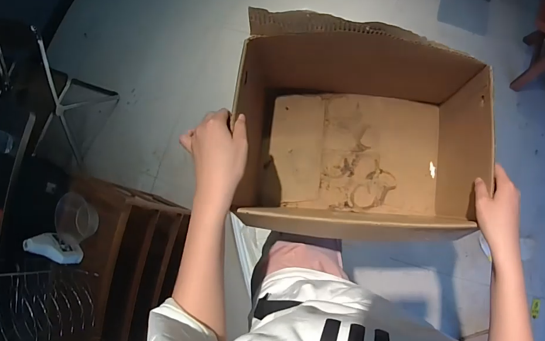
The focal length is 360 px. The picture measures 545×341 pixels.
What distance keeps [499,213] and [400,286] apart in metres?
1.174

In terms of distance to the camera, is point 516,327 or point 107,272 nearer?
point 516,327

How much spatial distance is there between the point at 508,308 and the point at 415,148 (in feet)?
1.214

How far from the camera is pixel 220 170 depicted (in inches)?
16.47

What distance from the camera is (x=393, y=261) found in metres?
1.455

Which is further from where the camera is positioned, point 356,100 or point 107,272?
point 107,272

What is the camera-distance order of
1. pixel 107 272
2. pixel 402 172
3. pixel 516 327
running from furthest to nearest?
pixel 107 272 > pixel 402 172 > pixel 516 327

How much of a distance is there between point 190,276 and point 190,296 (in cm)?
2.4

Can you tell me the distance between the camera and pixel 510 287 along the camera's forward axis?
35.0 centimetres

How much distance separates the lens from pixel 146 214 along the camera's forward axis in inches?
41.20

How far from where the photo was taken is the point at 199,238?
420 mm

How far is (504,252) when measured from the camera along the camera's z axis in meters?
0.363

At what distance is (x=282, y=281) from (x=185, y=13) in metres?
1.669

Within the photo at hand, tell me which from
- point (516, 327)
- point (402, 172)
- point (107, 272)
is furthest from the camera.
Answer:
point (107, 272)

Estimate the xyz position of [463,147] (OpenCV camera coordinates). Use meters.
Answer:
(0.311, -0.041, 0.532)

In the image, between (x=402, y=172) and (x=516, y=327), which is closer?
(x=516, y=327)

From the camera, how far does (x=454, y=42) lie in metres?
1.577

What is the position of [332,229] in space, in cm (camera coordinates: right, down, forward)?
(8.4, 8.4, 49.8)

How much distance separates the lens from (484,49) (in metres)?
1.559

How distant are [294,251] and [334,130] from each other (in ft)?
0.788

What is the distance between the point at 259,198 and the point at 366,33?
35.3 centimetres

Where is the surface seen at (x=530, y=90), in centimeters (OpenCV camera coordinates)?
(128.0, -42.6, 144.7)

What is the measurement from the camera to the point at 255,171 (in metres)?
0.669
